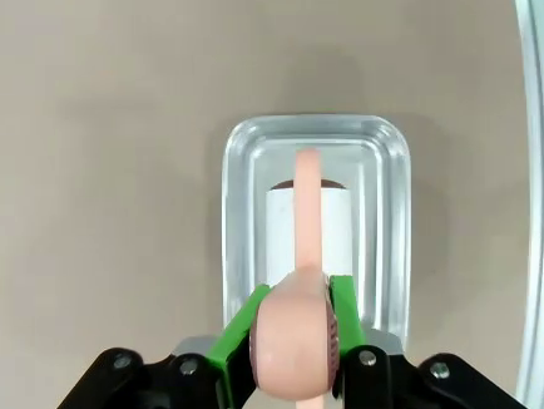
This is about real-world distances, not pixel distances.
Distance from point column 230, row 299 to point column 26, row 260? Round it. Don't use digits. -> eight inches
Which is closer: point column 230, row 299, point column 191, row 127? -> point column 230, row 299
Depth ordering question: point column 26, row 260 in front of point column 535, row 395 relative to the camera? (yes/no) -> yes
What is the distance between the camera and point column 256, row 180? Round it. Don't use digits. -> twelve inches
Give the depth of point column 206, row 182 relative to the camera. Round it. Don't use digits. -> fourteen inches
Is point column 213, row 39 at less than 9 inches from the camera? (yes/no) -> no
